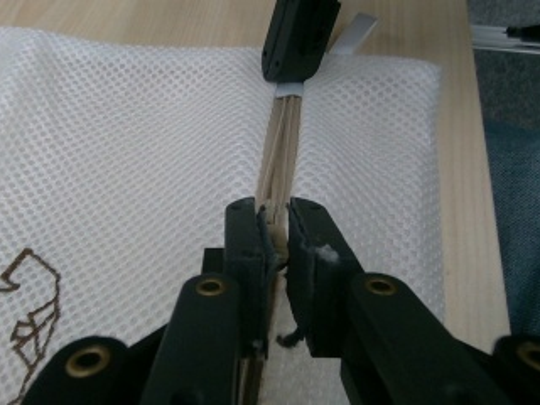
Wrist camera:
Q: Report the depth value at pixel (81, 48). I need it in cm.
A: 18.9
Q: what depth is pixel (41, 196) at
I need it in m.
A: 0.153
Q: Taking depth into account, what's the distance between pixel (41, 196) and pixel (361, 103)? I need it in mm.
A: 151
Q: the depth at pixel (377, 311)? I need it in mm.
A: 65
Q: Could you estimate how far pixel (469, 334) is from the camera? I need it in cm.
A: 13.9
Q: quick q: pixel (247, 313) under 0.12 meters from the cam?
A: Yes
